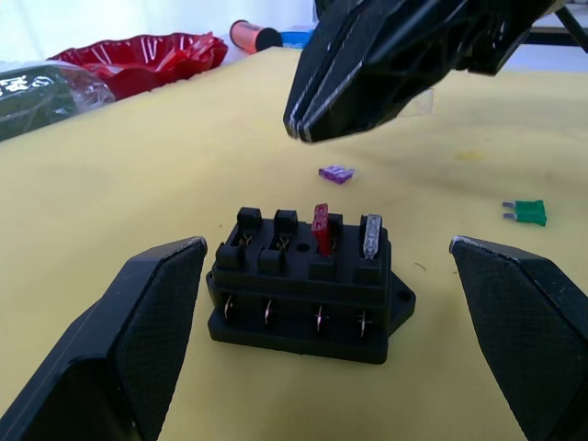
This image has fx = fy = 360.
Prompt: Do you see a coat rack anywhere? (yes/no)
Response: no

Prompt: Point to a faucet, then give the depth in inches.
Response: I can't answer that: there isn't a faucet in the photo.

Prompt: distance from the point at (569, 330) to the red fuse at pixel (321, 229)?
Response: Close to 3.3 inches.

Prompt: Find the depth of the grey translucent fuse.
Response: It's about 5.0 inches away.

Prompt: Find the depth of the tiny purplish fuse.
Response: Looks like 9.1 inches.

